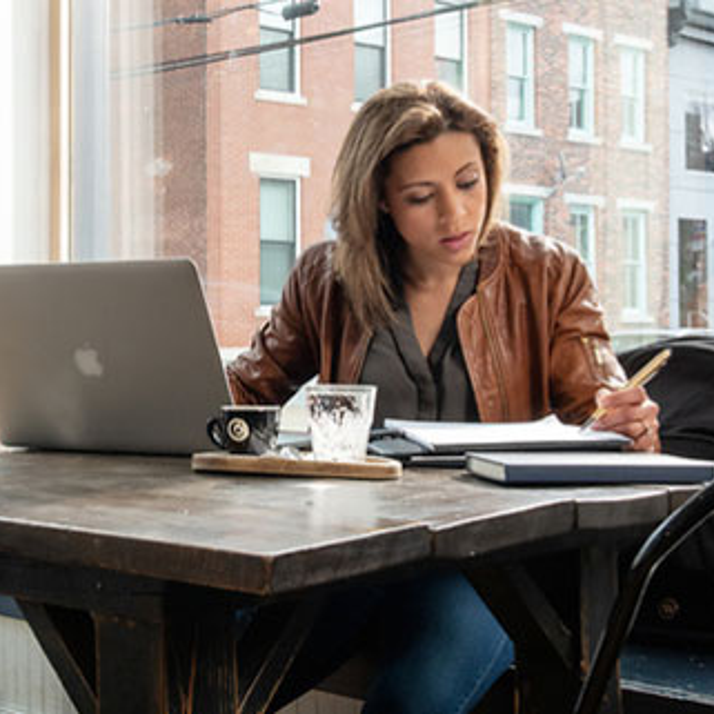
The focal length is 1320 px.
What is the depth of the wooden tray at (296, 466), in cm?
146.7
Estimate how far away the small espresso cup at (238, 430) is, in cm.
153.9
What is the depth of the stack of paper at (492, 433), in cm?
155.8
